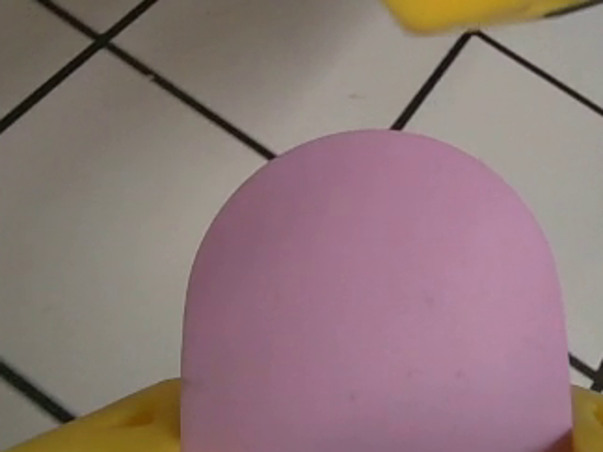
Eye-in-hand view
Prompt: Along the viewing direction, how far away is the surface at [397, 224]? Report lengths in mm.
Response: 75

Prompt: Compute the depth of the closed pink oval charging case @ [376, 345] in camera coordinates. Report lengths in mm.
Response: 73

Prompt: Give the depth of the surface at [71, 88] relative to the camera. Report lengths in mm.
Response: 245

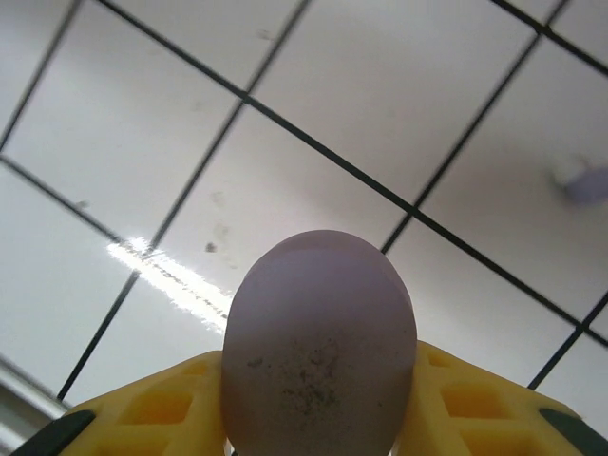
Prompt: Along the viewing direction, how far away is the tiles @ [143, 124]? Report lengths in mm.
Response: 192

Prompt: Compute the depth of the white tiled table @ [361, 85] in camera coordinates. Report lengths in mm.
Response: 179

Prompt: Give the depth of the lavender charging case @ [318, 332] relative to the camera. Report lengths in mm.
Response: 75

